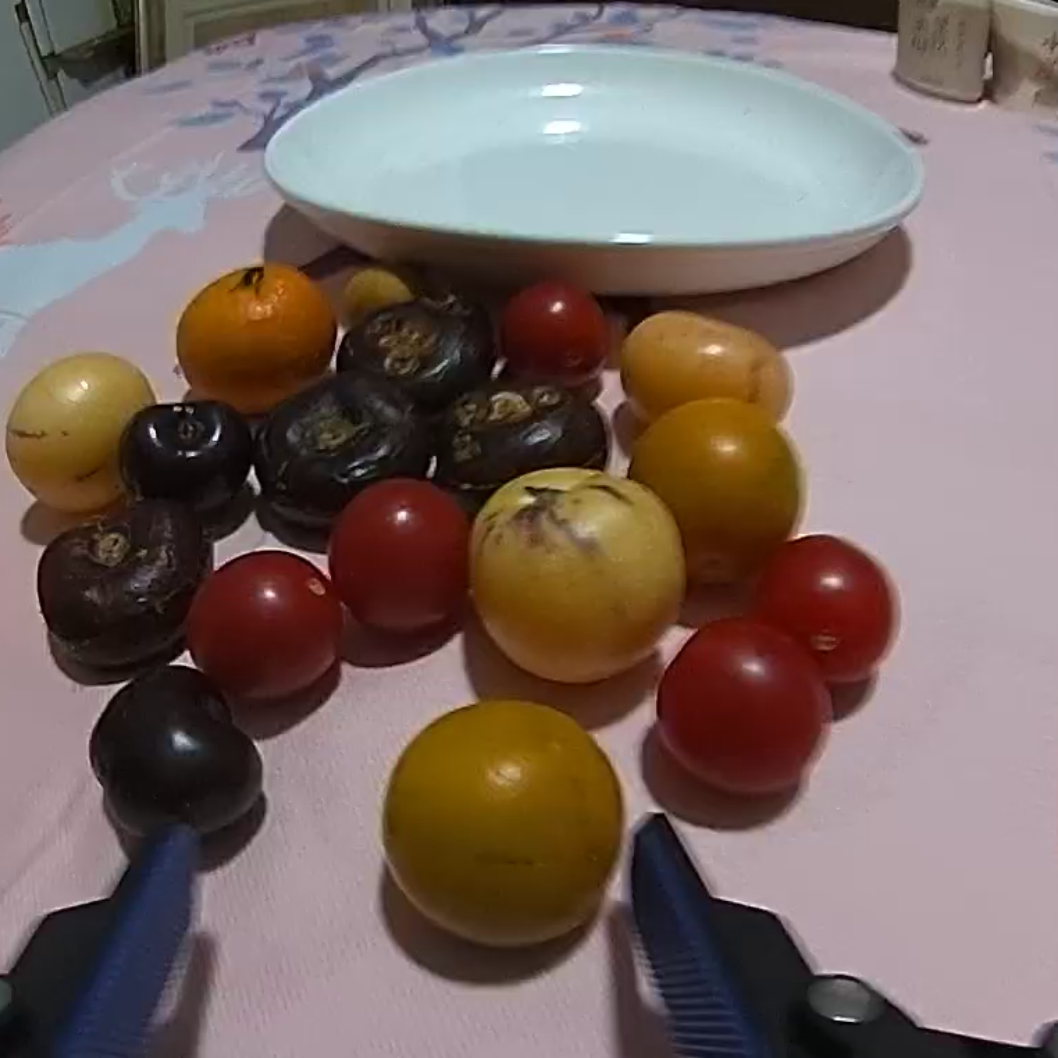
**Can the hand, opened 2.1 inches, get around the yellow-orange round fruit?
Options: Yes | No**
Yes

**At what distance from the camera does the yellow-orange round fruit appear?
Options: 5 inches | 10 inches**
5 inches

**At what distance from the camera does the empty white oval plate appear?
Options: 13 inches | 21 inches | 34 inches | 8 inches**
13 inches

